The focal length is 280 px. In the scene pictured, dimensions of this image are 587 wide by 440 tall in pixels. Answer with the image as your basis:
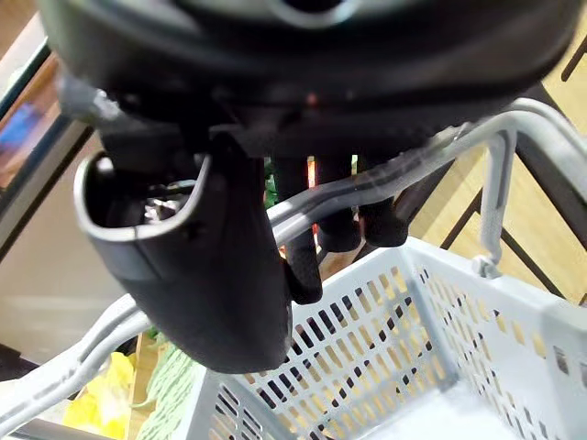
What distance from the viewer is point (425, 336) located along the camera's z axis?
13.22 inches

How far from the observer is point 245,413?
0.30 metres

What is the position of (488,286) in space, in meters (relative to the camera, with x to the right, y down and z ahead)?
(0.137, 0.046, 0.202)

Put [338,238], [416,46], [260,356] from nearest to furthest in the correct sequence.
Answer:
1. [416,46]
2. [260,356]
3. [338,238]

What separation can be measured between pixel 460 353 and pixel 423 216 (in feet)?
0.67

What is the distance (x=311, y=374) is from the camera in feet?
1.11

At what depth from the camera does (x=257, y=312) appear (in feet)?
0.25

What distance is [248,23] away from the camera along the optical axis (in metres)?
0.04

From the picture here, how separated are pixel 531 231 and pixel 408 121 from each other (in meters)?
0.64

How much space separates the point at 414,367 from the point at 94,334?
0.35 meters

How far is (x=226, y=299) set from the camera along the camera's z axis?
66 millimetres

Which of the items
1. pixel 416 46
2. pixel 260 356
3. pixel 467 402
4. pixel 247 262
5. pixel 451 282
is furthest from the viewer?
pixel 467 402

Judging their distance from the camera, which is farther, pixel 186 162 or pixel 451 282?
pixel 451 282

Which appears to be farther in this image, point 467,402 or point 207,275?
point 467,402

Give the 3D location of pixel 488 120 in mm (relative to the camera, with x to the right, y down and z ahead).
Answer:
(53, -29, 78)

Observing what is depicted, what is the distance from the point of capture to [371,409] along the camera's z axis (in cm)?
36.2

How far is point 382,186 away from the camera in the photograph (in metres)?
0.09

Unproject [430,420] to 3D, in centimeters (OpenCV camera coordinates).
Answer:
(16.5, 24.9, 34.8)

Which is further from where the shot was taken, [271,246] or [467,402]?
[467,402]

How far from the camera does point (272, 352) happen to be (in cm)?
9.0

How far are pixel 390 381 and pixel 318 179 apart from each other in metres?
0.34

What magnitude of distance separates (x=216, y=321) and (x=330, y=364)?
0.31 metres

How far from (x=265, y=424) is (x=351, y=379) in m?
0.11
